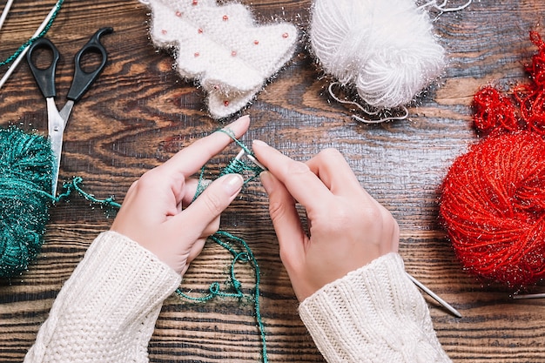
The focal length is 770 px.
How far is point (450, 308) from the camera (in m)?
0.723
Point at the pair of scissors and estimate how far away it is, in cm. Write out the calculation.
Location: (73, 92)
Edges: (52, 193), (99, 30)
Size in pixels = sqrt((99 - 52)**2 + (193 - 30)**2) = 170 px
Physical size ~ 17.2 cm
Depth = focal length * physical size / size in pixels = 770 * 17.2 / 170 = 77.9 cm
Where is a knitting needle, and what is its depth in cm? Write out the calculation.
Location: (409, 276)
Edges: (240, 151), (460, 316)
Size in pixels = sqrt((460 - 240)**2 + (316 - 151)**2) = 275 px
Physical size ~ 25.9 cm
Depth = focal length * physical size / size in pixels = 770 * 25.9 / 275 = 72.5 cm
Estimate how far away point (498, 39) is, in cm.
77.6
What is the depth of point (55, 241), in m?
0.755
